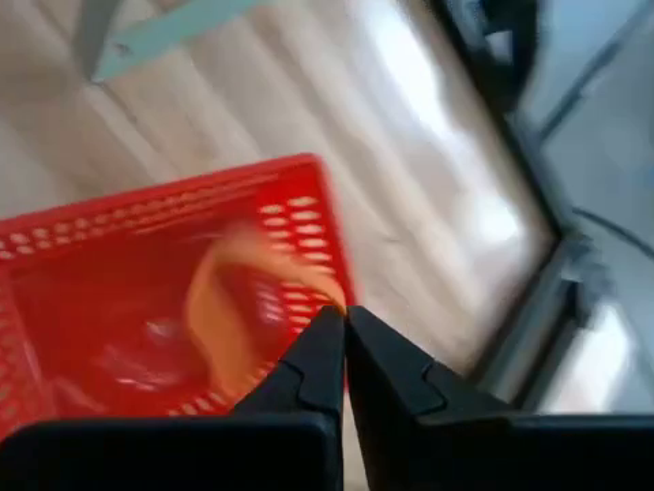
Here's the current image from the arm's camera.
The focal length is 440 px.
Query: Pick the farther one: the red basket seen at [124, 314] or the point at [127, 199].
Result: The red basket seen at [124, 314]
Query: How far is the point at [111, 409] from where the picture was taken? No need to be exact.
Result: 8 in
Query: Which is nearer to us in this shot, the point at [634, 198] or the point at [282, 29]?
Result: The point at [282, 29]
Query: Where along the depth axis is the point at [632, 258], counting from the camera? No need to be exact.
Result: 98 in
